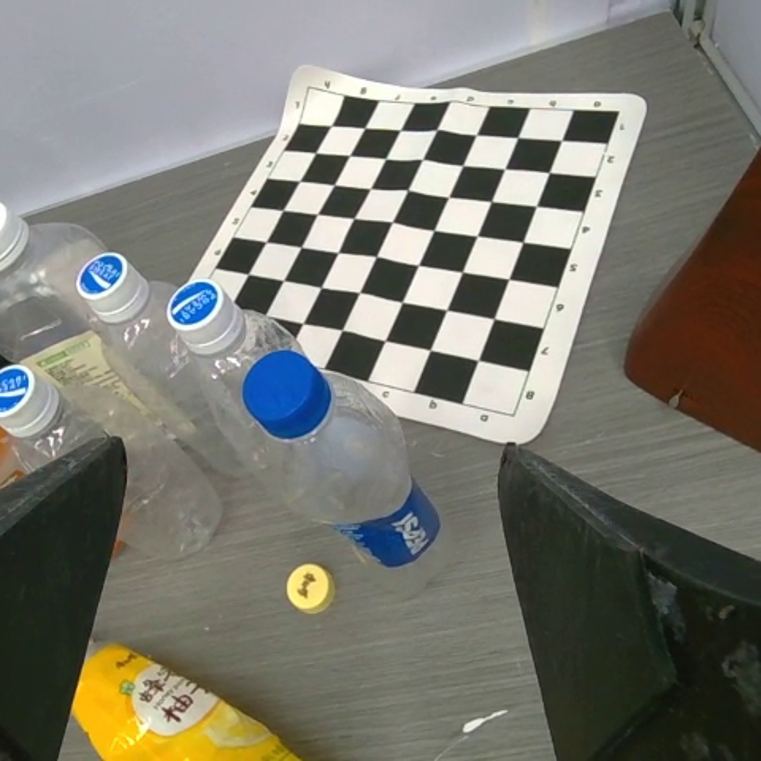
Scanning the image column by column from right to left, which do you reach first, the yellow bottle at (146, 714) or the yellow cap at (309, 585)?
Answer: the yellow cap
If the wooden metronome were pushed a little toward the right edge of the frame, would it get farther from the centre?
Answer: yes
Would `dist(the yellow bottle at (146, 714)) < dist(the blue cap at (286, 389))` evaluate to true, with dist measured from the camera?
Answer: no
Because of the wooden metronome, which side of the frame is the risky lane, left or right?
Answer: right
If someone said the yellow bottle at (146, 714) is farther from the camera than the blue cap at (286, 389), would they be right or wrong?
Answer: right
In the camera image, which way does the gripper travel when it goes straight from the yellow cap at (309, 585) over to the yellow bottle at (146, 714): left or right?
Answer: left
